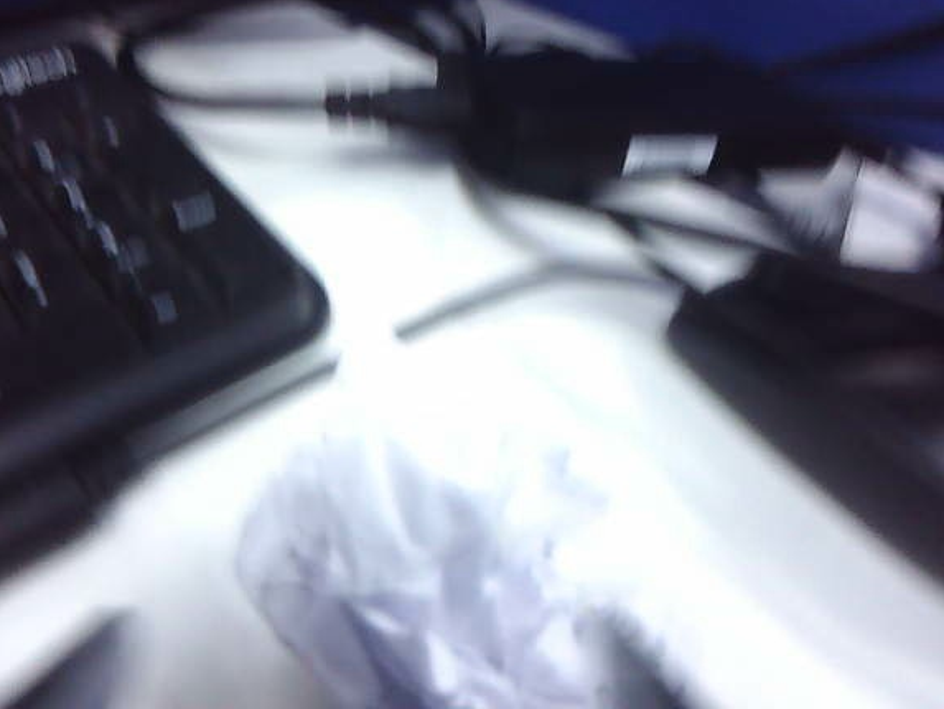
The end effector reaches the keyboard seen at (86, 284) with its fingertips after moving 7.1 centimetres to the left, 0.1 centimetres up and 9.0 centimetres forward.
